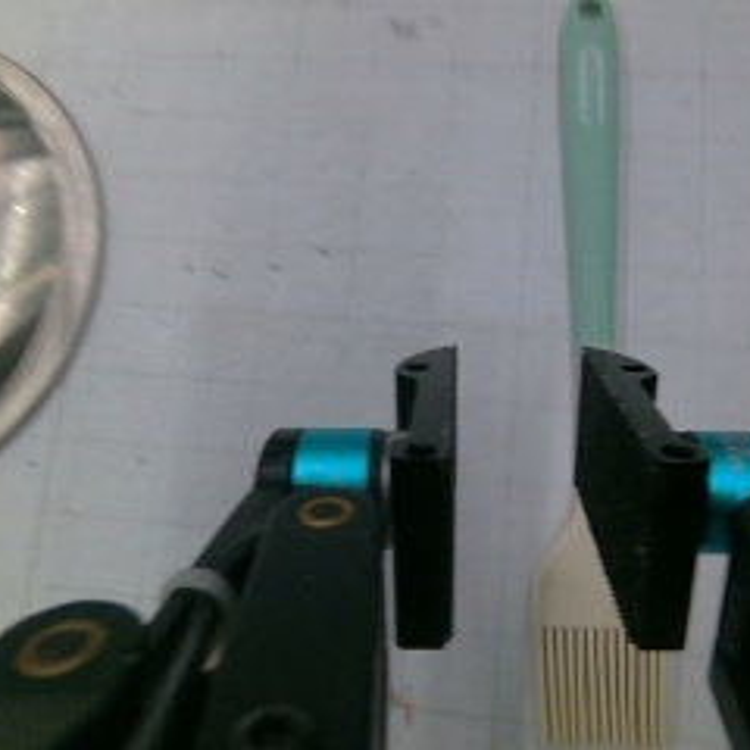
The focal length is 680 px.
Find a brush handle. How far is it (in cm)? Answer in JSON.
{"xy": [589, 42], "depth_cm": 19.7}
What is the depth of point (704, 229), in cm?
18.6
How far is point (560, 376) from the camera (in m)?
0.182
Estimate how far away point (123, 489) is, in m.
0.183
